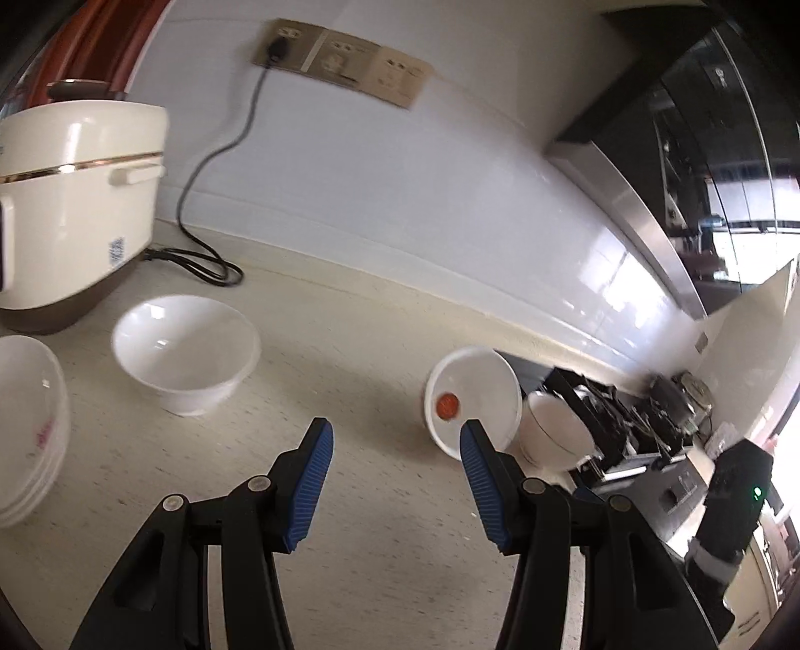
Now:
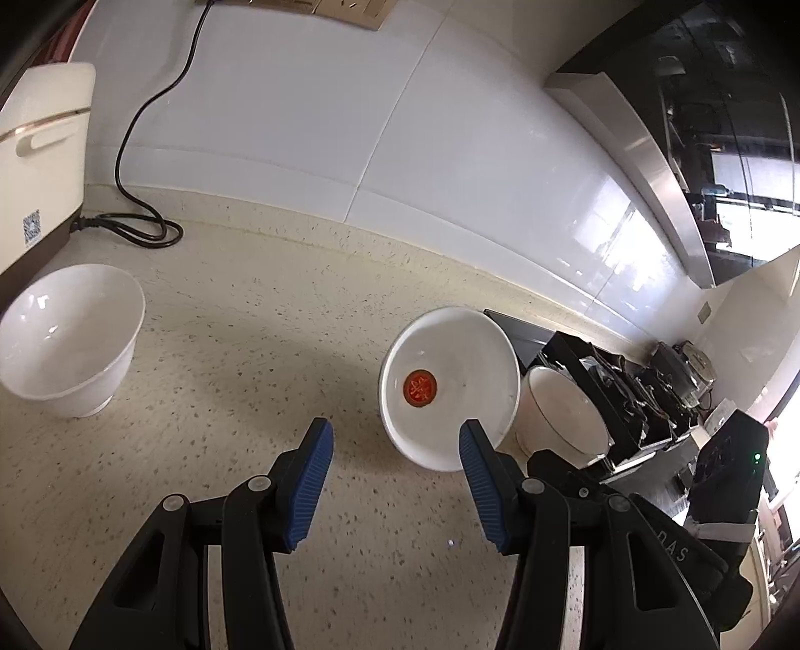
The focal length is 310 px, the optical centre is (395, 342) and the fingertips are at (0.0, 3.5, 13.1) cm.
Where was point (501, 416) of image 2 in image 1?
[507, 428]
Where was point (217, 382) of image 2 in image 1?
[297, 397]
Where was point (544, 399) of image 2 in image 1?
[542, 417]
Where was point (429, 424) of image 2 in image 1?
[454, 434]
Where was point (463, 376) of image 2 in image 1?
[479, 399]
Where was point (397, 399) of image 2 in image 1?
[432, 415]
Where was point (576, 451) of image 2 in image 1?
[569, 453]
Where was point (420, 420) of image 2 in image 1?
[448, 432]
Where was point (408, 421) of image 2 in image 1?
[439, 432]
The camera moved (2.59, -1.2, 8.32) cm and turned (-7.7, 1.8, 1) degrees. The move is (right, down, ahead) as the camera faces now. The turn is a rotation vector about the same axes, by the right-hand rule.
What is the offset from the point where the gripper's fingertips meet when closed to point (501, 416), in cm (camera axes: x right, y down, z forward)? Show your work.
In image 1: (507, 428)
Lens distortion: too large to triangulate
Depth by eye ≈ 20.5 cm
Right of the camera ≈ 7.5 cm
Down from the camera ≈ 5.2 cm
Offset = (right, down, depth) − fingertips = (7.5, 5.2, 20.5) − (0.0, 3.5, 13.1) = (7.5, 1.7, 7.4) cm
If I closed now, would that point be between the fingertips? no
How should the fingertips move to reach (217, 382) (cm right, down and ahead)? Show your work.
In image 1: (297, 397)
Lens distortion: too large to triangulate
Depth by eye ≈ 18.5 cm
Right of the camera ≈ -12.1 cm
Down from the camera ≈ 2.7 cm
Offset = (right, down, depth) − fingertips = (-12.1, 2.7, 18.5) − (0.0, 3.5, 13.1) = (-12.1, -0.8, 5.4) cm
If I closed now, would that point be between the fingertips? no
